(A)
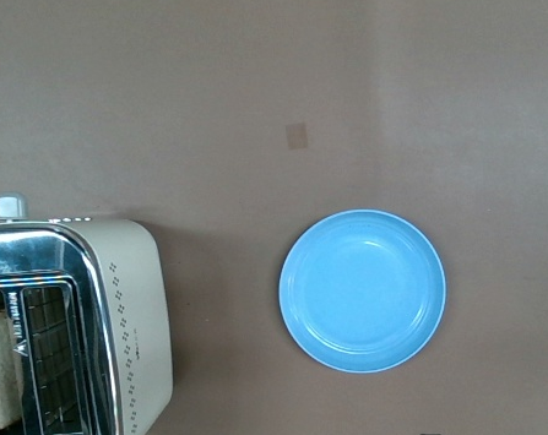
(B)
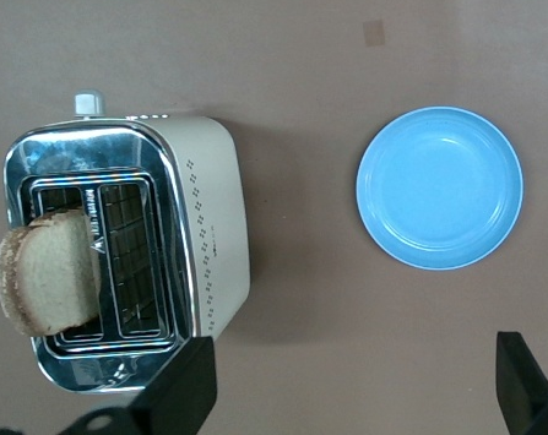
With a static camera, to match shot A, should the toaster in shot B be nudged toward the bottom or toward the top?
toward the bottom
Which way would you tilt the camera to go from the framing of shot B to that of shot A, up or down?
up
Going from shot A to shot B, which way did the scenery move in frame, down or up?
up
